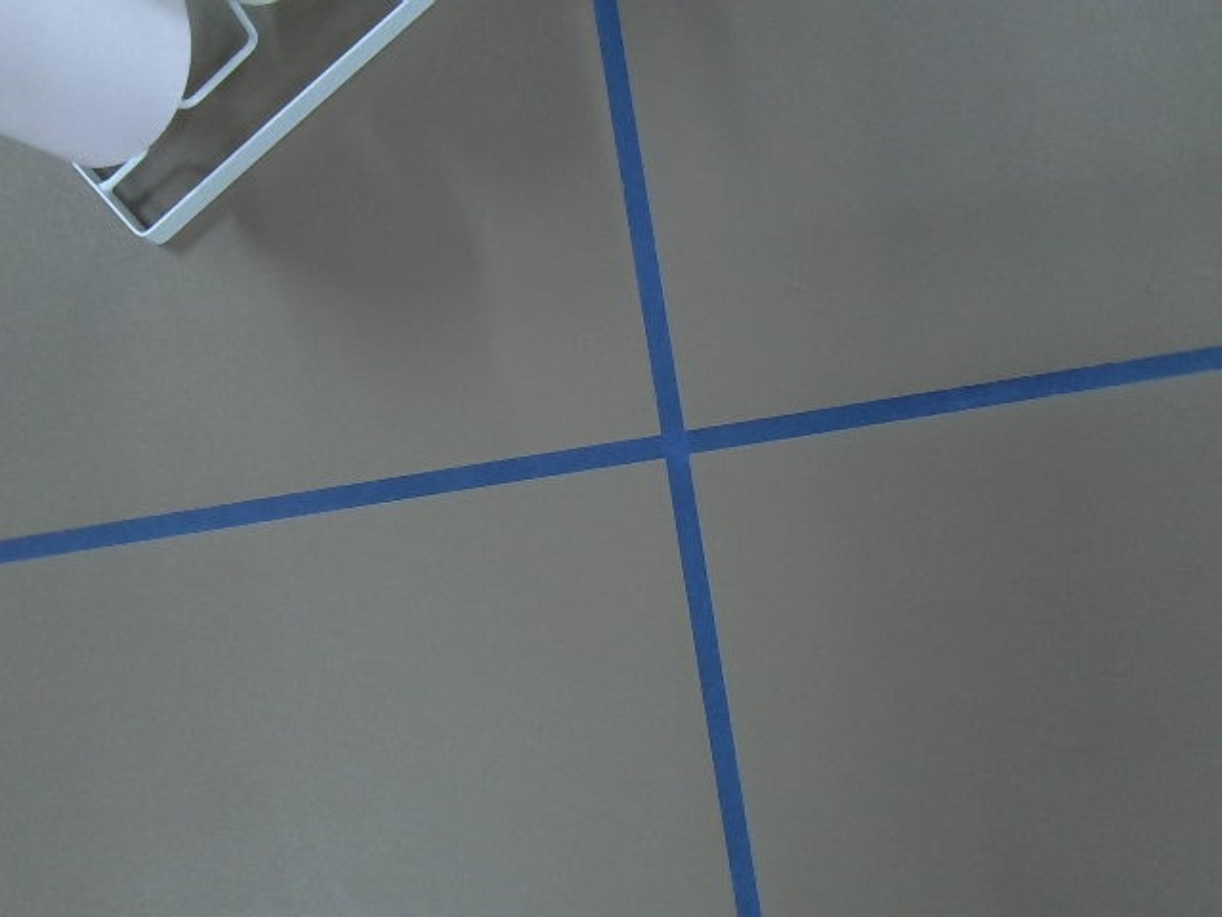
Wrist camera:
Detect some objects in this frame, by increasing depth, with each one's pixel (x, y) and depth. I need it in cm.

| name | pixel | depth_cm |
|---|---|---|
| white cup | [90, 83] | 26.7 |
| white wire rack | [153, 193] | 37.7 |

